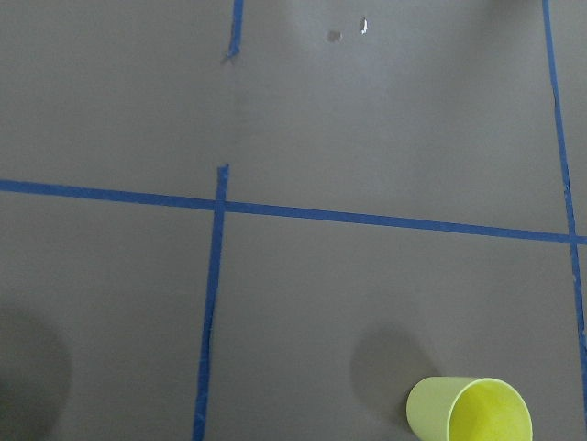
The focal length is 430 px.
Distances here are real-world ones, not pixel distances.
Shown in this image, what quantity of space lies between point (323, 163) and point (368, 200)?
58 millimetres

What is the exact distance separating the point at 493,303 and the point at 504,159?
0.161m

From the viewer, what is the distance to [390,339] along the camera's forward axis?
0.402 metres

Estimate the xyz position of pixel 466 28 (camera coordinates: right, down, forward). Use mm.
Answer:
(203, -229, 501)

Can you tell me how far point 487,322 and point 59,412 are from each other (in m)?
0.392

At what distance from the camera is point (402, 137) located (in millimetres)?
450

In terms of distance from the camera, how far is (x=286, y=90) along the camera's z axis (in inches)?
16.86

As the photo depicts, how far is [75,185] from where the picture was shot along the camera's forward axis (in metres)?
0.363

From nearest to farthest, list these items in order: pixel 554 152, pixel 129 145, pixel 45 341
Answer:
pixel 45 341
pixel 129 145
pixel 554 152

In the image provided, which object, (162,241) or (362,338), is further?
(362,338)

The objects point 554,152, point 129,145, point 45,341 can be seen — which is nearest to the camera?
point 45,341

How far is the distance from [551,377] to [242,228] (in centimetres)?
35.1

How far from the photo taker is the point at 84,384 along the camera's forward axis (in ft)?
1.095

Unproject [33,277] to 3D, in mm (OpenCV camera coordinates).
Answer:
(-208, 43, 341)

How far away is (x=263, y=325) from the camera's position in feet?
1.236

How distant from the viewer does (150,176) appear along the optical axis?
0.379m

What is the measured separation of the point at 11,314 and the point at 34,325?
0.019 m

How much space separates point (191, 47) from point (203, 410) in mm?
331

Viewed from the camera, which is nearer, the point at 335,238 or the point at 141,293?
the point at 141,293

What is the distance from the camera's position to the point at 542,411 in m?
0.426

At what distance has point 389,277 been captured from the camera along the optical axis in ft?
1.361

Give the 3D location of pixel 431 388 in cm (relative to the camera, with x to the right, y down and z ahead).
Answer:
(11.9, 14.3, 36.9)

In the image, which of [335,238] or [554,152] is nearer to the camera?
[335,238]
